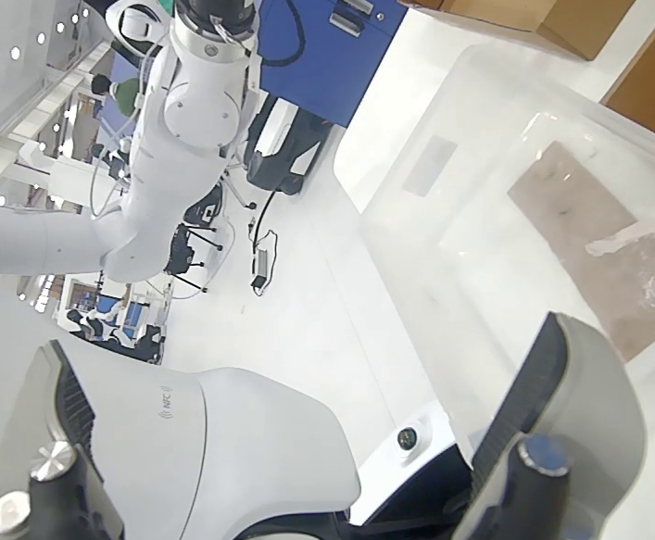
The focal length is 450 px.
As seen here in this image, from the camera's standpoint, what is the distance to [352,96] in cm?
157.8

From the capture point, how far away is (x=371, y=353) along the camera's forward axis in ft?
5.851

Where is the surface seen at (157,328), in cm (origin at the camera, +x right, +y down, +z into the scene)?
(-155.8, 53.5, 403.2)

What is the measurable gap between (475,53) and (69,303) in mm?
4402

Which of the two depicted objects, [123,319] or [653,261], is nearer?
[653,261]

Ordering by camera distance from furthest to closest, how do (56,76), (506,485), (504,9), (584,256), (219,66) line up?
(56,76) → (504,9) → (219,66) → (584,256) → (506,485)

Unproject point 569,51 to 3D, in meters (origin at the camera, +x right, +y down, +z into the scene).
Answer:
(0.203, -0.182, 0.406)

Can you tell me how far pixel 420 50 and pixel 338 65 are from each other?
92.6 cm

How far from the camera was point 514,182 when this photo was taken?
1.459 ft

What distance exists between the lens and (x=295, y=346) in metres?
2.318

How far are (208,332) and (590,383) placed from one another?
3.606 meters

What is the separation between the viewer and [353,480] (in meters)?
0.474

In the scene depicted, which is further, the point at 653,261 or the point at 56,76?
the point at 56,76

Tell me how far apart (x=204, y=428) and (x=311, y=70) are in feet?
4.411

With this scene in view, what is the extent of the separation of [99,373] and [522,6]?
0.564 meters

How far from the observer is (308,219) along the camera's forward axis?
2621 millimetres

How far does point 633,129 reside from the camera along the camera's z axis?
0.254 meters

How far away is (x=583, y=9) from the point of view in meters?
0.383

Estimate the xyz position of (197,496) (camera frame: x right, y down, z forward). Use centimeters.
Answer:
(-11.0, 20.0, 36.5)

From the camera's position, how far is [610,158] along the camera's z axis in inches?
14.53

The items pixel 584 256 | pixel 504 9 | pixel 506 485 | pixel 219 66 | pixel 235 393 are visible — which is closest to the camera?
pixel 506 485

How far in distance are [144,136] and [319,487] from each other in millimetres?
418
